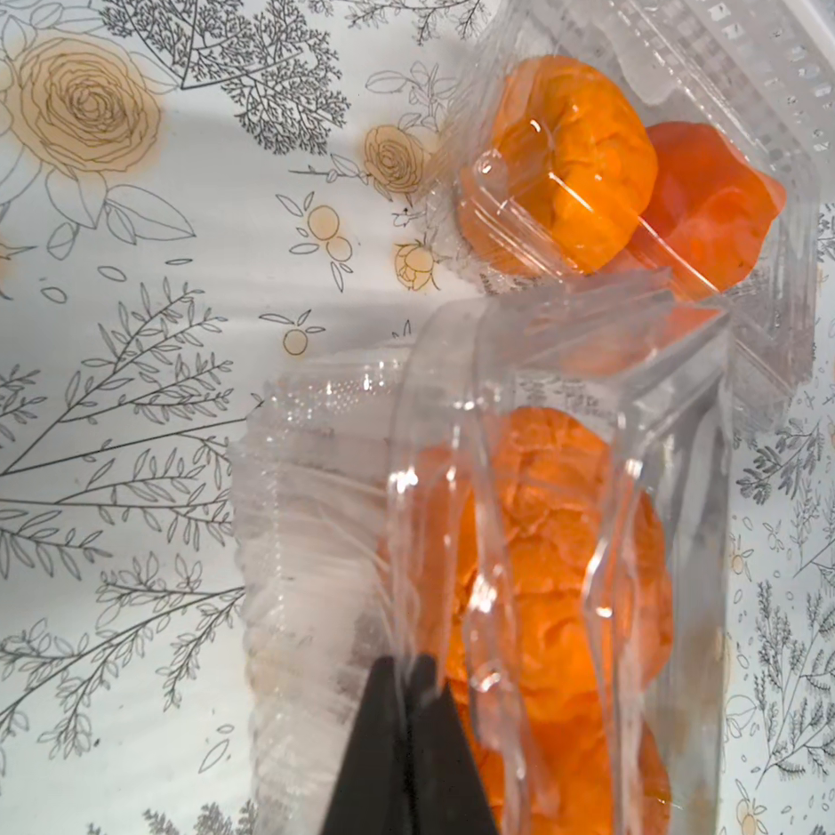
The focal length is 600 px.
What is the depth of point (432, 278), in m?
0.23
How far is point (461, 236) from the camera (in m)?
0.24
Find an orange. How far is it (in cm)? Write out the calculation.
Location: (569, 138)
Opposite edges: (490, 141), (639, 214)
Size in the image = sqrt((639 - 490)**2 + (214 - 141)**2) = 166 px
Actual size ~ 5.8 cm
Depth = focal length * actual size / size in the image = 600 * 5.8 / 166 = 21.0 cm
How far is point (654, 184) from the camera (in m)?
0.22
